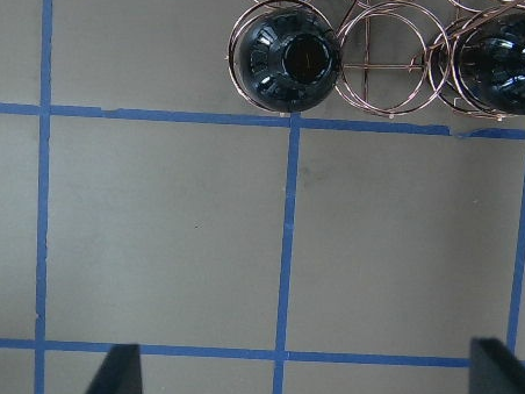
From the hand camera, give the basket near (388, 27)'s vertical offset from the gripper centerline.
up by 14.7 centimetres
how far do the fingers have to go forward to get to the basket near (388, 27)
36.8 centimetres
how far sideways is the basket near (388, 27) from the tool tip
right by 10.8 centimetres
